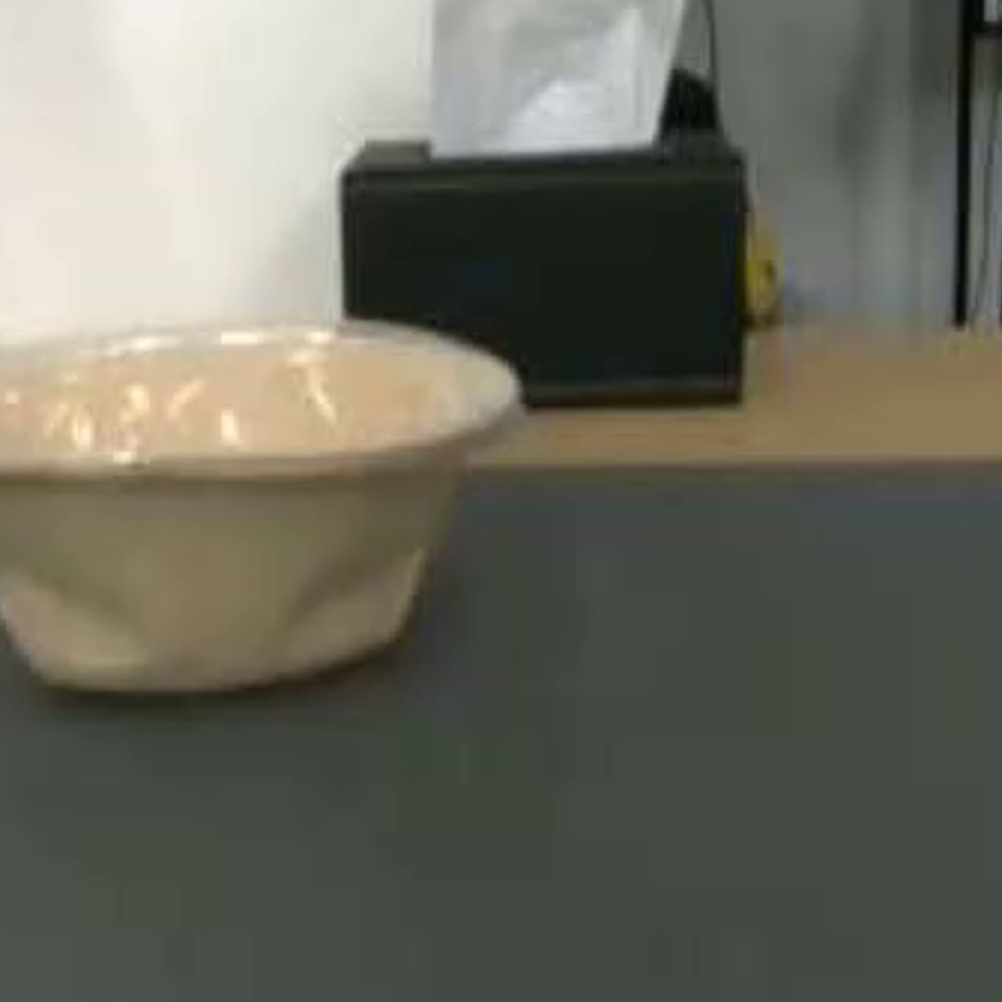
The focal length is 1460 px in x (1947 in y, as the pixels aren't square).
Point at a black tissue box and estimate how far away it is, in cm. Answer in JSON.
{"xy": [590, 270], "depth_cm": 71.2}
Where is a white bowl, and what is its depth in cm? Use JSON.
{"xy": [180, 509], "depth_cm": 42.6}
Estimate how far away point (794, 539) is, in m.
0.558
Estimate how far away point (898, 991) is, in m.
0.334
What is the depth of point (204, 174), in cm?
88.7
